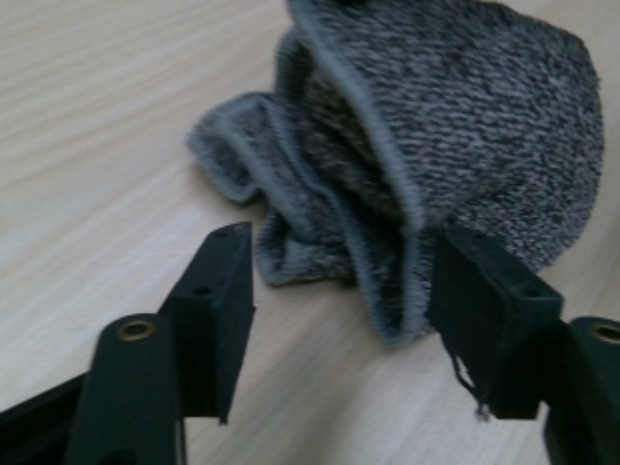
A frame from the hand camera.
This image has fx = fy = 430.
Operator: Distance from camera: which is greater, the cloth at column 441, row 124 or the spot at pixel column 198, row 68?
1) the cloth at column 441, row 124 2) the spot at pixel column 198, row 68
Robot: 2) the spot at pixel column 198, row 68
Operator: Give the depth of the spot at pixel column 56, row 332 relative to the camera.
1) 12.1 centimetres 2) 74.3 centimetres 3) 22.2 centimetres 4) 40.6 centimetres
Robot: 1) 12.1 centimetres
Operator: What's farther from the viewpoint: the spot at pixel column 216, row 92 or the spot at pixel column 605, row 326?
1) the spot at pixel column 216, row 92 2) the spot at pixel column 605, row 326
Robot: 1) the spot at pixel column 216, row 92
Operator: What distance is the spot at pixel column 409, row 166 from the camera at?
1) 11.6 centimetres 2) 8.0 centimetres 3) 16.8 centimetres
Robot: 1) 11.6 centimetres
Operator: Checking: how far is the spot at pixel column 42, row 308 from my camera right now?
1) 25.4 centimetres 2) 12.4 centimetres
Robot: 2) 12.4 centimetres
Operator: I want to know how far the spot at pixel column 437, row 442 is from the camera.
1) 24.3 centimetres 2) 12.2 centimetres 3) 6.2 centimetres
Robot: 2) 12.2 centimetres
